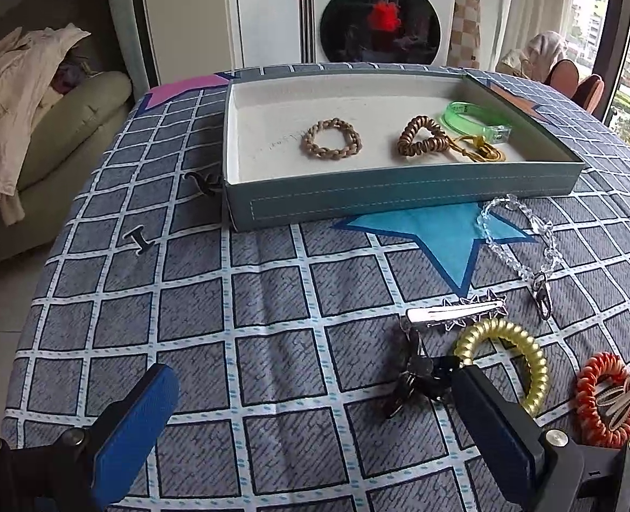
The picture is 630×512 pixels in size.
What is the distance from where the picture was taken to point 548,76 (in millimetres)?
745

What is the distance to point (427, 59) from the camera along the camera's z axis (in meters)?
1.17

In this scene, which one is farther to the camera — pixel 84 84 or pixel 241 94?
pixel 84 84

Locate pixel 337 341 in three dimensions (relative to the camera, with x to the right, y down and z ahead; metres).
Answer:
(0.010, 0.039, 0.150)

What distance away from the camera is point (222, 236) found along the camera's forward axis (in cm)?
19.7

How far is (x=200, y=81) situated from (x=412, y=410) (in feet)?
1.60

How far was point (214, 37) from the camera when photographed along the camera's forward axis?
2.720 feet

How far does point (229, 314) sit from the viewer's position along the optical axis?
0.16 metres

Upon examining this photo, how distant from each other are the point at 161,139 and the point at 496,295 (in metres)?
0.33

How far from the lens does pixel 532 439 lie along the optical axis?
0.06 metres

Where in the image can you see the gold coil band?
(511, 361)

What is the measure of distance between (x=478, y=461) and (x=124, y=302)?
0.20 m

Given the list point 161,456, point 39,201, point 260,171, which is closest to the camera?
point 161,456

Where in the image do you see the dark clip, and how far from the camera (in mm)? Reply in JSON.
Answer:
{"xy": [412, 376], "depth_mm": 122}

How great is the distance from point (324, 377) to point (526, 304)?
0.12 m

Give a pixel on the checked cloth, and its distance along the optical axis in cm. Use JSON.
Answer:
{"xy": [258, 311], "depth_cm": 16.1}

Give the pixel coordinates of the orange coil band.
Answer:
[604, 401]

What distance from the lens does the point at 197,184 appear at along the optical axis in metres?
0.24

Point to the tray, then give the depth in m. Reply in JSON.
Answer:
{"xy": [397, 203], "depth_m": 0.206}

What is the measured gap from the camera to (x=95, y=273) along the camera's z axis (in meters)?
0.18

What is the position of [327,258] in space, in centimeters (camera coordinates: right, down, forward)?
(0.7, 0.2, 18.4)

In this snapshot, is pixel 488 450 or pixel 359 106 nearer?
pixel 488 450
